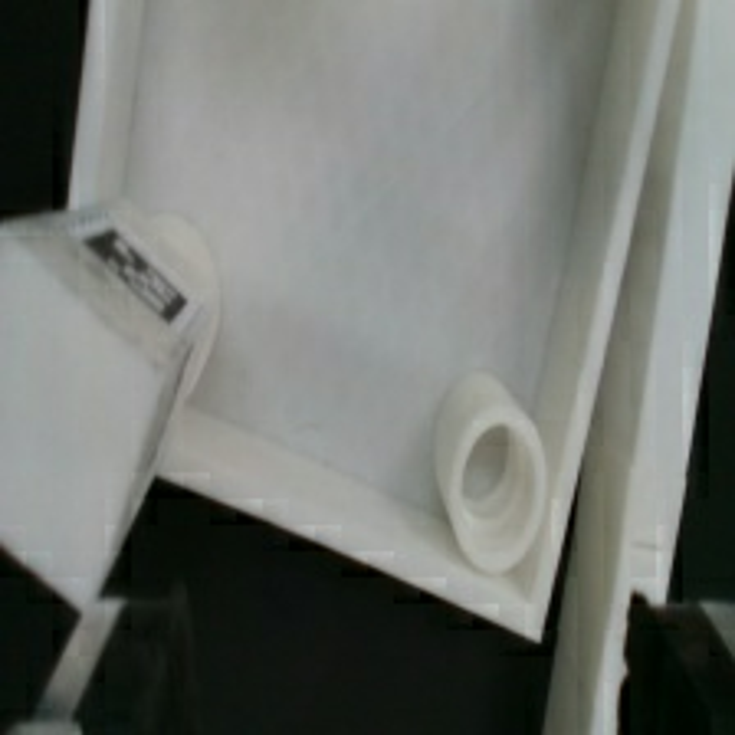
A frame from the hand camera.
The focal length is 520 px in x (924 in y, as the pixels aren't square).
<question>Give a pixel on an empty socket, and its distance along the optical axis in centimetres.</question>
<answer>(487,464), 19 centimetres</answer>
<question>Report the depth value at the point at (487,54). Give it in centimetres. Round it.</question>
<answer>18</answer>
